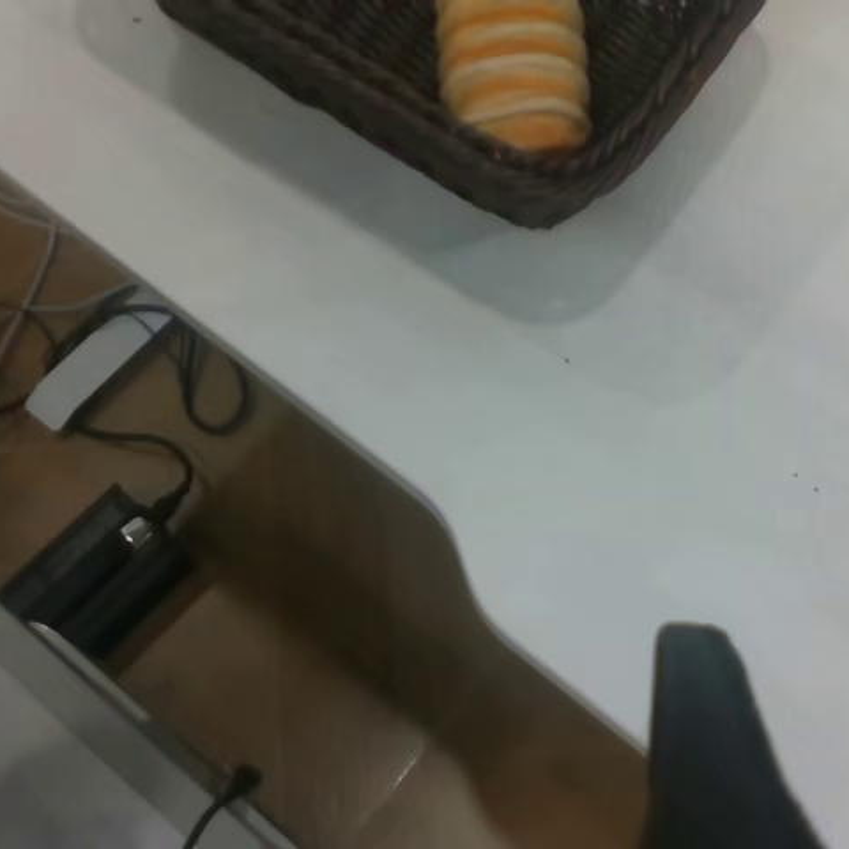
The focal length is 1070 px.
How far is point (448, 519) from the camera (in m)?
0.433
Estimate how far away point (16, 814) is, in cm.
65.4
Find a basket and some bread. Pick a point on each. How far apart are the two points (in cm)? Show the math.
Basket: pixel (356, 61), depth ≈ 41.2 cm
Bread: pixel (513, 53), depth ≈ 43.9 cm
Gap in the image plane ≈ 6.2 cm
Depth gap = 43.9 - 41.2 = 2.7 cm
Straight-line distance = sqrt(gap in the image plane^2 + depth gap^2) = sqrt(6.2^2 + 2.7^2) = 6.8 cm
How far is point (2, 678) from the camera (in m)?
0.683
